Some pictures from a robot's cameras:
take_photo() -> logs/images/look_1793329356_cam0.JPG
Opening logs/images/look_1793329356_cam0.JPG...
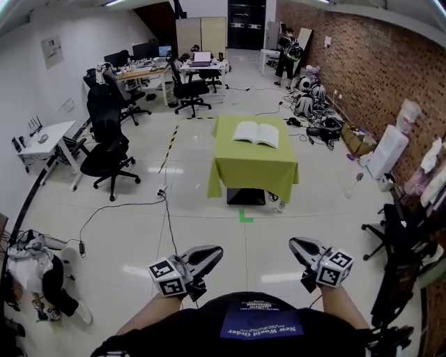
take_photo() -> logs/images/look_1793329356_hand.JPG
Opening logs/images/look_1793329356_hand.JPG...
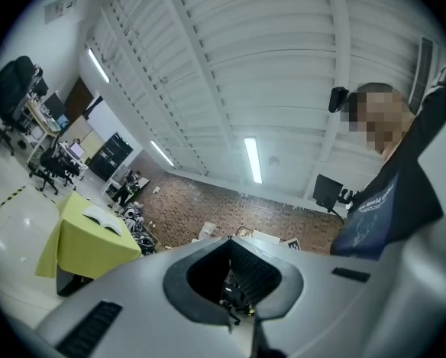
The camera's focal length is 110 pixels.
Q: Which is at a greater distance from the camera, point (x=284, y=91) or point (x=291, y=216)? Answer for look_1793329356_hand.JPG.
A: Point (x=291, y=216).
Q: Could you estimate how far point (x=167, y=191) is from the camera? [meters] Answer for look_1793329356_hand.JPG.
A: 4.24m.
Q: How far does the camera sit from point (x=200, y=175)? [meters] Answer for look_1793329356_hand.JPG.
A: 4.12m.
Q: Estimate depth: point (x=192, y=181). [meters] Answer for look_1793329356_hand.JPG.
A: 4.06m.
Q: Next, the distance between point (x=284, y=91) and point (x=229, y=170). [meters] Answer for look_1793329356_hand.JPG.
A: 2.46m.
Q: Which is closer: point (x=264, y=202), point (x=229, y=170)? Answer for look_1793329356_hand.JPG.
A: Point (x=264, y=202).
